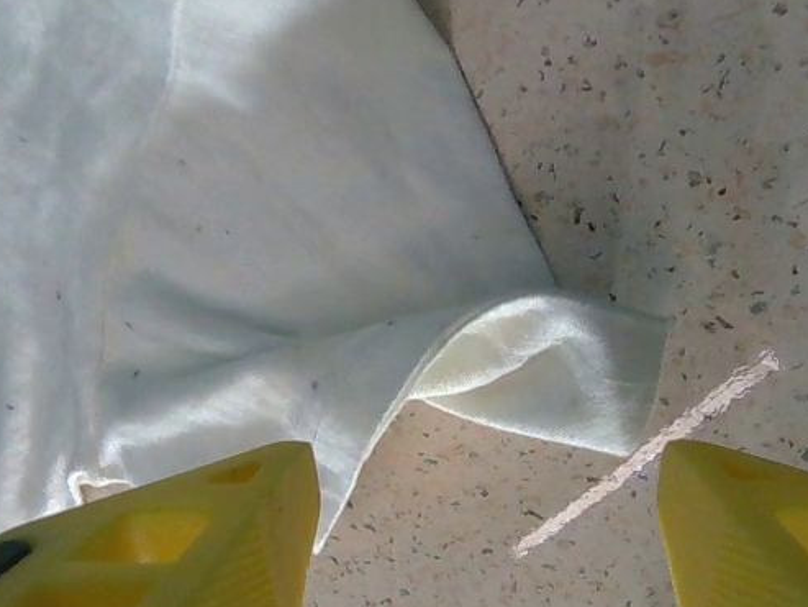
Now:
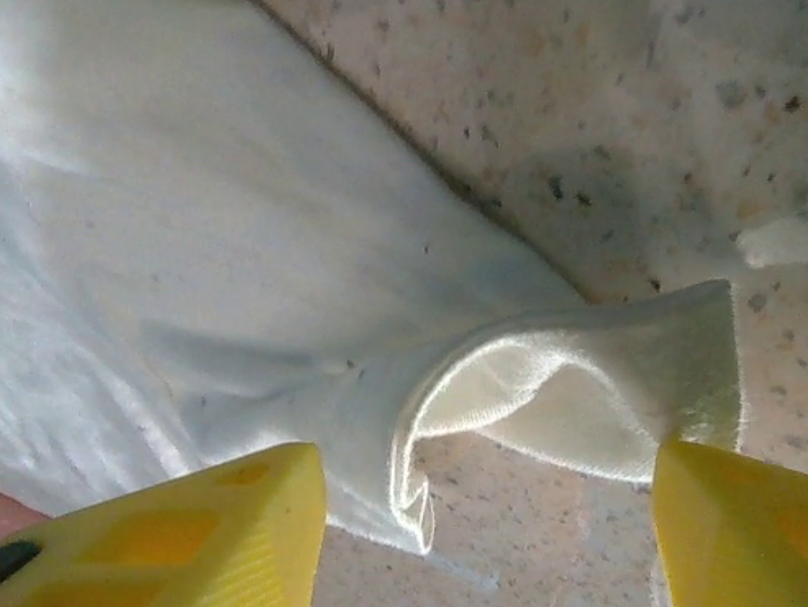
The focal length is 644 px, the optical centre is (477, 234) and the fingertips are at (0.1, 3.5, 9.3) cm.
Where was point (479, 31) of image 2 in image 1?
[576, 108]
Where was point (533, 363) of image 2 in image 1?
[542, 328]
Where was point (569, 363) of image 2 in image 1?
[568, 333]
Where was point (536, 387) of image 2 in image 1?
[532, 353]
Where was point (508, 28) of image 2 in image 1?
[594, 111]
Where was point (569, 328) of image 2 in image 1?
[583, 301]
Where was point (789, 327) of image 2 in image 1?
[683, 345]
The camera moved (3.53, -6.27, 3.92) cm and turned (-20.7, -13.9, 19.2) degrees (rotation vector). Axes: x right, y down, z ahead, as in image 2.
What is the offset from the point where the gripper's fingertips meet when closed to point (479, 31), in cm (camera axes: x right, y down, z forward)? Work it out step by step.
Same point in image 1: (576, 108)
Lens distortion: small
Without the rotation = (576, 108) rotated by (20.7, 13.9, -19.2) degrees = (671, -245)
Shift in y = -245 - 31 = -276 px
Pixels from centre = -245 - 234 = -479 px
Depth = (focal length * move down - pixels from centre * move ahead) / shift = (644 * (-6.27) - (-479) * 3.92) / (-276) = (-4037.88 - (-1877.68)) / (-276) = -2160.2 / (-276) = 7.8 cm
Right of the camera = (x - centre x) * depth / focal length = (479 - 477) * 7.8 / 644 = 0.0 cm
Down from the camera = (y - centre y) * depth / focal length = (31 - 234) * 7.8 / 644 = -2.5 cm
From the fingertips = (right, down, depth) - fingertips = (0.0, -2.5, 7.8) - (0.1, 3.5, 9.3) = (-0.1, -6.0, -1.5) cm
Would closing now pinch that exact spot? no
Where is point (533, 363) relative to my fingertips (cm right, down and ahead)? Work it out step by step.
Same point in image 1: (542, 328)
Lens distortion: small
Without the rotation = (542, 328) rotated by (20.7, 13.9, -19.2) degrees = (698, 37)
Shift in y = 37 - 363 = -326 px
Pixels from centre = 37 - 234 = -197 px
Depth = (focal length * move down - pixels from centre * move ahead) / shift = (644 * (-6.27) - (-197) * 3.92) / (-326) = (-4037.88 - (-772.24)) / (-326) = -3265.64 / (-326) = 10.0 cm
Right of the camera = (x - centre x) * depth / focal length = (533 - 477) * 10.0 / 644 = 0.9 cm
Down from the camera = (y - centre y) * depth / focal length = (363 - 234) * 10.0 / 644 = 2.0 cm
From the fingertips = (right, down, depth) - fingertips = (0.9, 2.0, 10.0) - (0.1, 3.5, 9.3) = (0.8, -1.5, 0.7) cm
Would closing now pinch that exact spot? maybe
